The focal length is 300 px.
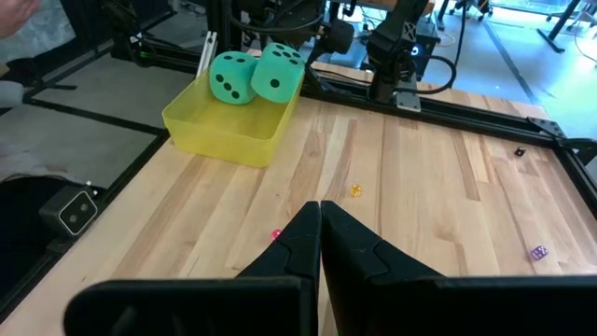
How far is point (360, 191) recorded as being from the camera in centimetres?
48.5

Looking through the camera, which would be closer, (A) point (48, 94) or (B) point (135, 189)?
(B) point (135, 189)

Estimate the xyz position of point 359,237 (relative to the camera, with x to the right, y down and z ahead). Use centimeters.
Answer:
(1.6, 1.8, 7.5)

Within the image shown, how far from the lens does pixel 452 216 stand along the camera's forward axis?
18.32 inches

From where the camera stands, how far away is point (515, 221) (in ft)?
1.53

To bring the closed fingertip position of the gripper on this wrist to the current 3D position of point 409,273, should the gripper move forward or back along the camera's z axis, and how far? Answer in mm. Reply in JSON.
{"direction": "back", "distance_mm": 50}

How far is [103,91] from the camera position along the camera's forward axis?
2.22 meters

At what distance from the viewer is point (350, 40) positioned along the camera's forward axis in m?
0.48

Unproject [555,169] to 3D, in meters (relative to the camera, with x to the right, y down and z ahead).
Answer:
(0.493, 0.005, 0.570)

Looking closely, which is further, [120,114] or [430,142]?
[120,114]

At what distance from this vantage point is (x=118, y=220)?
15.87 inches

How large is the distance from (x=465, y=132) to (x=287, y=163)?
1.296ft

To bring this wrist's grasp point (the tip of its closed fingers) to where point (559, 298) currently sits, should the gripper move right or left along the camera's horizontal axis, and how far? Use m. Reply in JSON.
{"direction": "right", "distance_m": 0.019}

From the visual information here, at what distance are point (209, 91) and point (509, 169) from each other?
0.60 meters

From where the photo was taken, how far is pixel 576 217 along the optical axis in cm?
48.7

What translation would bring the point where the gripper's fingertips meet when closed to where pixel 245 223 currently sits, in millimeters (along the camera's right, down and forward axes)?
(-81, 60, 311)

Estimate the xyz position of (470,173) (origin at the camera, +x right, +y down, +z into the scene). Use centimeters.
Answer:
(31.3, 1.1, 54.2)

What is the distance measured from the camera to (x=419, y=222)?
1.478 ft

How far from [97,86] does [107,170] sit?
0.99m

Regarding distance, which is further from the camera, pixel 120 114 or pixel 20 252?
pixel 120 114

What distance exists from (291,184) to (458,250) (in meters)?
0.26

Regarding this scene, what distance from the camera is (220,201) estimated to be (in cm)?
44.5

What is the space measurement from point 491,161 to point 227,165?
1.608 ft

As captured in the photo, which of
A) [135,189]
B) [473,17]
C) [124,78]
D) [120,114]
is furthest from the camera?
[473,17]

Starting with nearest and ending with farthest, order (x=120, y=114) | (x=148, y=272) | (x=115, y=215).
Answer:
(x=148, y=272)
(x=115, y=215)
(x=120, y=114)

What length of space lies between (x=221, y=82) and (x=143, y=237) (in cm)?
33.3

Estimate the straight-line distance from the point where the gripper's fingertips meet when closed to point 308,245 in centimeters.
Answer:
3.9
